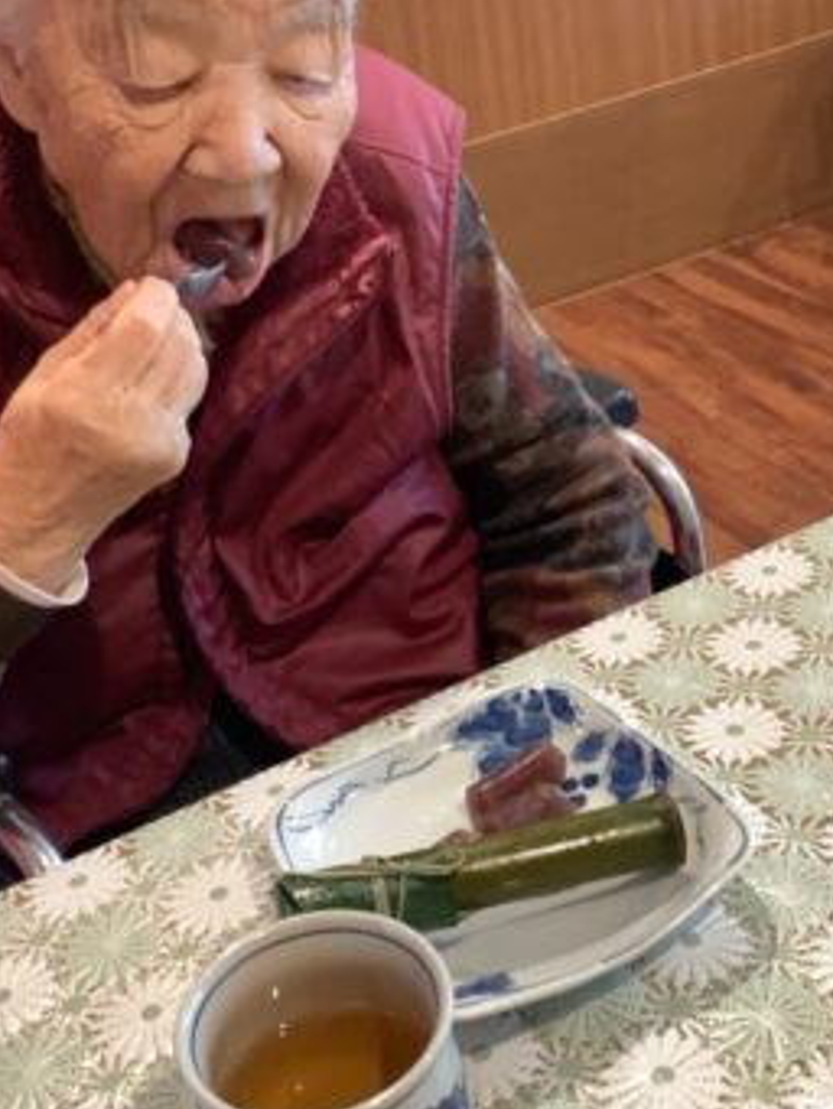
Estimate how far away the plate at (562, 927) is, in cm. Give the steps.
Edges: (394, 738), (652, 956)
Real size ≈ 11.8 cm
Apparent size = √((652 - 394)² + (956 - 738)²) = 338 px
Focal length ≈ 1750 px
Distance from the camera = focal length · real size / apparent size = 1750 · 11.8 / 338 = 61.1 cm
